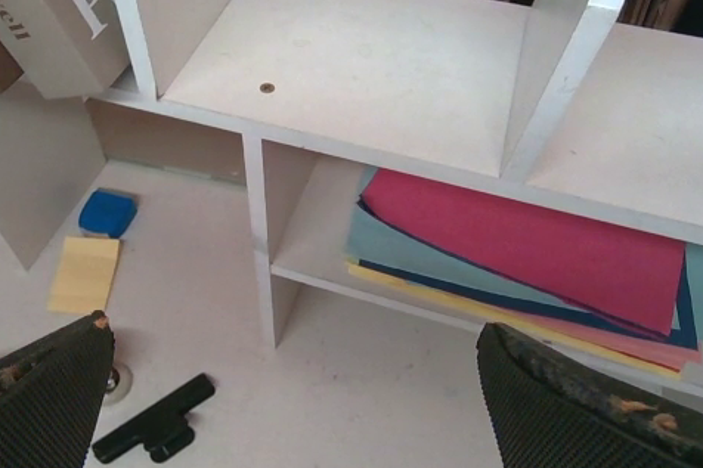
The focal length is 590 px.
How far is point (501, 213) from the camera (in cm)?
40.4
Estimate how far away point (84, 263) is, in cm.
53.4
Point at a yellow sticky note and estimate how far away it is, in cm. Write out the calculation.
Pixel: (81, 287)
Endpoints: (75, 313), (92, 238)
Span in the image = √((92 − 75)² + (313 − 238)²) = 77 px
Physical span ≈ 7.3 cm
Depth = focal length × physical span / span in the image = 590 × 7.3 / 77 = 55.9 cm
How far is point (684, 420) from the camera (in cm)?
8.5
